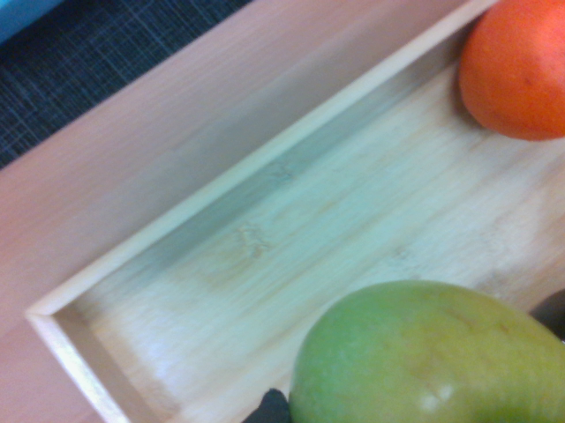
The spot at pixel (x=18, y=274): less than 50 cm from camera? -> yes
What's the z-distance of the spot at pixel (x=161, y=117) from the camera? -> Around 26.8 cm.
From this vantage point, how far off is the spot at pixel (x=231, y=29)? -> Approximately 27.4 cm.
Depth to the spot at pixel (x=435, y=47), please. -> The camera is 25.4 cm from the spot at pixel (x=435, y=47).
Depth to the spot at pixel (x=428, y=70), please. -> Somewhere near 27.5 cm.
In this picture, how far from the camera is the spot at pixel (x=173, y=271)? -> 26.6 cm from the camera.
